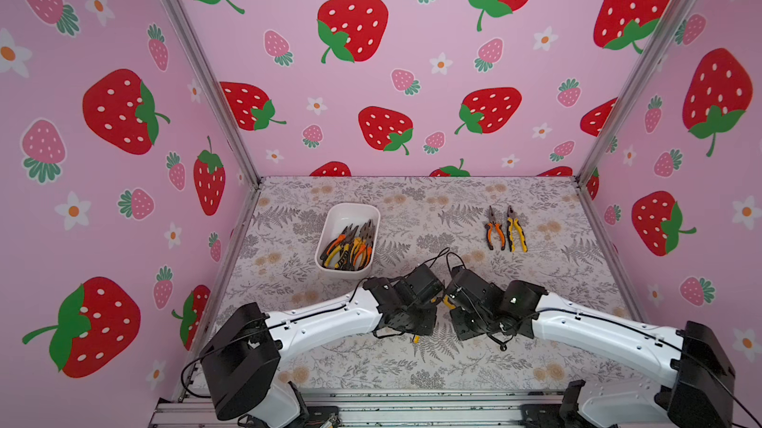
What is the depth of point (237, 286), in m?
0.968
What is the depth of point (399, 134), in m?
1.135
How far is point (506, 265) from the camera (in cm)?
101.6
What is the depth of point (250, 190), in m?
1.262
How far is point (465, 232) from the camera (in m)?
1.090
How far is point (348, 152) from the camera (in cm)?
118.5
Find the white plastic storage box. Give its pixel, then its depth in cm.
(338, 217), 107.9 cm
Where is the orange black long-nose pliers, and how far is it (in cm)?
(493, 223), 109.4 cm
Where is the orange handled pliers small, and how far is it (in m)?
(365, 244), 1.018 m
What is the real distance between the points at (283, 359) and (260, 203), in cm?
82.2
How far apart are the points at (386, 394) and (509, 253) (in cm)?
52.1
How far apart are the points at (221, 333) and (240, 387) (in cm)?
8.0
